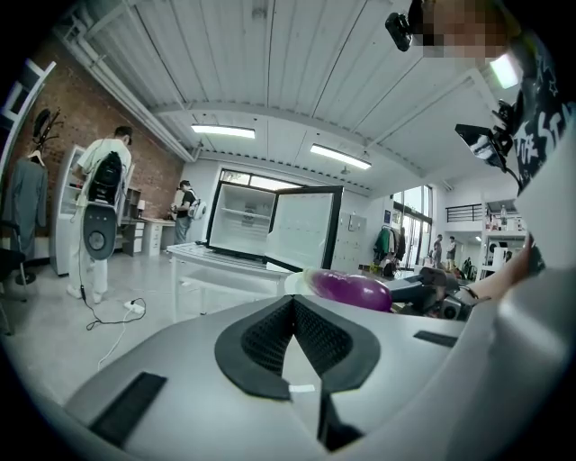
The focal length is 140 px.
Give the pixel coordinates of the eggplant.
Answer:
(351, 291)

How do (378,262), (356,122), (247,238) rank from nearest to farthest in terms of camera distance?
1. (247,238)
2. (356,122)
3. (378,262)

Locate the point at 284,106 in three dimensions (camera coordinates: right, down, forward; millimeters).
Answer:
(-65, -1915, 1689)

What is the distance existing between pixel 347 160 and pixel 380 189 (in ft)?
7.170

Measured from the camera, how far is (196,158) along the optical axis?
10.796ft

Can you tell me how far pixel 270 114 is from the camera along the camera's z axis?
1.736 meters

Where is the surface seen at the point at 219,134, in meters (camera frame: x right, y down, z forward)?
(-1.608, -2.193, 2.555)

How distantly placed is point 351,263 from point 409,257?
10.814 feet

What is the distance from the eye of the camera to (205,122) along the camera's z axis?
2.086 meters

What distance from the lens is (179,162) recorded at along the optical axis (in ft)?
9.999

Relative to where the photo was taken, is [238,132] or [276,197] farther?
[238,132]

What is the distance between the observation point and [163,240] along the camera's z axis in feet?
8.766

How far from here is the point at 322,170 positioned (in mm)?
3637

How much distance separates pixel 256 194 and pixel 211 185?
348.1cm

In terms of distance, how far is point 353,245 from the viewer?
3.539 meters

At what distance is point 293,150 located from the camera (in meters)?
2.923

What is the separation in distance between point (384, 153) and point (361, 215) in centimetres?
221.1

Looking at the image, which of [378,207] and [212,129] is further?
[378,207]
